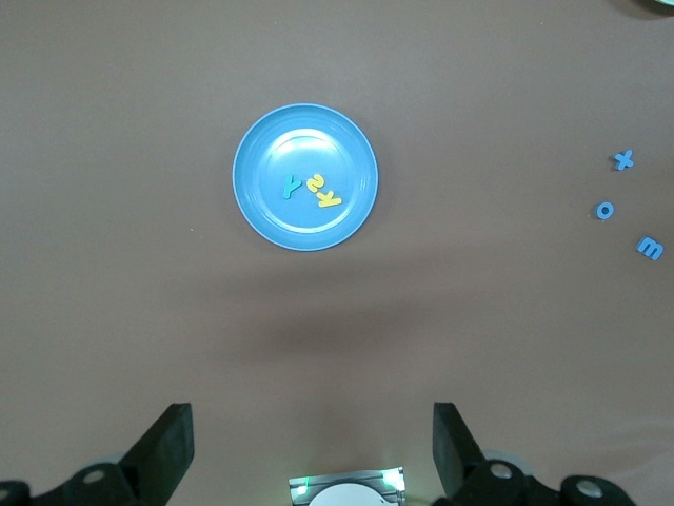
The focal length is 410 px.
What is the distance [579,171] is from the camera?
1.932ft

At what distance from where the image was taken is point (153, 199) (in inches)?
22.75

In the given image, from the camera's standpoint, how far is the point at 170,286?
605 millimetres

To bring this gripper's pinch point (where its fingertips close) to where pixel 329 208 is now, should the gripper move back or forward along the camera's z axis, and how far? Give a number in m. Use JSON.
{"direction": "forward", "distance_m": 0.417}

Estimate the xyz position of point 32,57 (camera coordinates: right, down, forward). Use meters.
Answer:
(-0.406, -0.263, 0.534)

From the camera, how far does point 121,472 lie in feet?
0.350

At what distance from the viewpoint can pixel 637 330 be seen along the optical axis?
645 mm

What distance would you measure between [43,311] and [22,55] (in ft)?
1.166

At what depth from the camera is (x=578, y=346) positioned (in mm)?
648

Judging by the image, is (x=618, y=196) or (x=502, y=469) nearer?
(x=502, y=469)

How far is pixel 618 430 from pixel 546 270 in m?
0.320

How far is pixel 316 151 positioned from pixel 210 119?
152 millimetres

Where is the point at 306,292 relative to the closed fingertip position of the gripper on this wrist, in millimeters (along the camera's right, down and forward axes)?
(-40, -10, 450)

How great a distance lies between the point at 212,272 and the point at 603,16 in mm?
648

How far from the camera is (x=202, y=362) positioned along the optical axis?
633 millimetres

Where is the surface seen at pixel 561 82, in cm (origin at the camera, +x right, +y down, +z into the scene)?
(30.8, -24.3, 56.2)

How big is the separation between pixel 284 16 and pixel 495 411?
67.1cm

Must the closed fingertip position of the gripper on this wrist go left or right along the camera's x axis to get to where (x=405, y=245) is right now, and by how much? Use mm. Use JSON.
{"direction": "right", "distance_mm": 107}

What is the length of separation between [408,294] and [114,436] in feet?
1.724

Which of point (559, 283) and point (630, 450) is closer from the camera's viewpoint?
point (559, 283)

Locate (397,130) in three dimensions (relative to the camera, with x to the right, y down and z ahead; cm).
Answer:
(8.0, -17.8, 56.9)

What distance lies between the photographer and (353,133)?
0.551m

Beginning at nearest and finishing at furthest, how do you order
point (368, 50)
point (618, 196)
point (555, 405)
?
point (368, 50) < point (618, 196) < point (555, 405)

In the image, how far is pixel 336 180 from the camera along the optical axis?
0.573 metres

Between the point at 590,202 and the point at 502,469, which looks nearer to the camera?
the point at 502,469

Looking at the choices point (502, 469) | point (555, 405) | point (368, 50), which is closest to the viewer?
point (502, 469)

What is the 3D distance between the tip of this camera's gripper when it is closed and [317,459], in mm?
580
